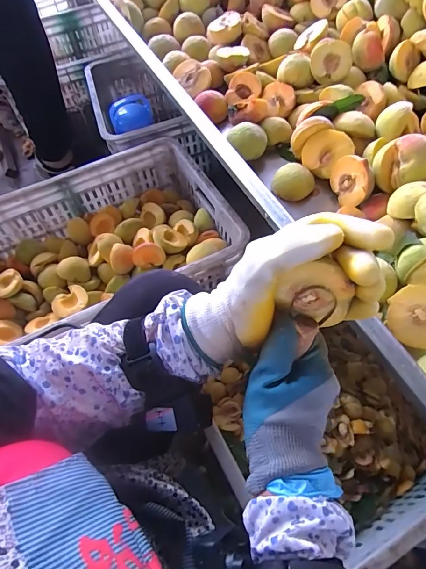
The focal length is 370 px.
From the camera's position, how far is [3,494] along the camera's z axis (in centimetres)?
21.4

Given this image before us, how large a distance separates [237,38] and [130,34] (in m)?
0.207

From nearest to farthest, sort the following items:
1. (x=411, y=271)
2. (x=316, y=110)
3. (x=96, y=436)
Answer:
(x=96, y=436) → (x=411, y=271) → (x=316, y=110)

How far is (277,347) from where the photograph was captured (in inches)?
11.30

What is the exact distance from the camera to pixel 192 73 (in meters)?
0.623

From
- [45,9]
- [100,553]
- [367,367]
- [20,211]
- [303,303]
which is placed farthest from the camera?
[45,9]

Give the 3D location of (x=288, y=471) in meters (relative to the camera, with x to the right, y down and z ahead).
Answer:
(0.053, 0.132, 0.262)

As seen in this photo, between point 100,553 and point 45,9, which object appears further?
point 45,9

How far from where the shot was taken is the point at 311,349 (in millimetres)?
295

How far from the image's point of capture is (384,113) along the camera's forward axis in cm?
50.0

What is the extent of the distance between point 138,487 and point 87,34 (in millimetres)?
1366

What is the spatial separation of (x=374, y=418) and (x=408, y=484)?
0.097 metres

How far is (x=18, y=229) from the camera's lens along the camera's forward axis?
31.31 inches

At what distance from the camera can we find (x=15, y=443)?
276mm

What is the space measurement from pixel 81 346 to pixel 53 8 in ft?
4.500

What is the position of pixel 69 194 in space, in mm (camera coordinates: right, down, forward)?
(-306, -192, 786)

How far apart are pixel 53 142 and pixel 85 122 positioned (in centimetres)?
10.8

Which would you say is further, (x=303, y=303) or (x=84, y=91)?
(x=84, y=91)

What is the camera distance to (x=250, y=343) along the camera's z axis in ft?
1.000

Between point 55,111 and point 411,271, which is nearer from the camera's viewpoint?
point 411,271

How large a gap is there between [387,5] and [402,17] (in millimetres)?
33

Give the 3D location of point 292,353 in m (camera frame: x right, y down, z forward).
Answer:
(0.062, 0.054, 0.288)

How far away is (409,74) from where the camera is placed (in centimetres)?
58.2
